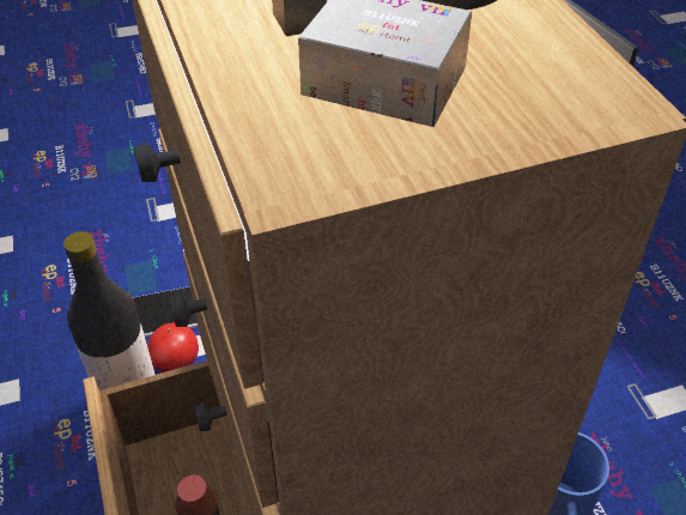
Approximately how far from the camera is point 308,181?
0.43m

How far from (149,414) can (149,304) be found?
233 mm

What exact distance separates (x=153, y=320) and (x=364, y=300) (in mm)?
773

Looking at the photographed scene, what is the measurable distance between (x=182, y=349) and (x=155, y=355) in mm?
36

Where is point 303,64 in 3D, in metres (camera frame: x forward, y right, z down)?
(0.460, -0.022, -0.108)

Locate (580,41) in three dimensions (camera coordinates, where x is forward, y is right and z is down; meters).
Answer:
(0.517, 0.150, -0.137)

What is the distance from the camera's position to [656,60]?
64.69 inches

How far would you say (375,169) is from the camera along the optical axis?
433 mm

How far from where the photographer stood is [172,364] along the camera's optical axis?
1.09 m

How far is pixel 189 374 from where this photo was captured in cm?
98.1

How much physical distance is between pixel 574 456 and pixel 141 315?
0.61m

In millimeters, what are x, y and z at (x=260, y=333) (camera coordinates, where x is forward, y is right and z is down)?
(469, -46, 42)

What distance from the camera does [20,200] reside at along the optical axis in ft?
4.48

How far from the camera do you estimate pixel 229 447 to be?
103.4 centimetres

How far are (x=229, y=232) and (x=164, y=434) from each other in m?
0.68

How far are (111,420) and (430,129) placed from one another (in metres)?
0.62

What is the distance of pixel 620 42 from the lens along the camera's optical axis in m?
0.86

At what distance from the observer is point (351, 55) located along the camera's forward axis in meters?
0.44
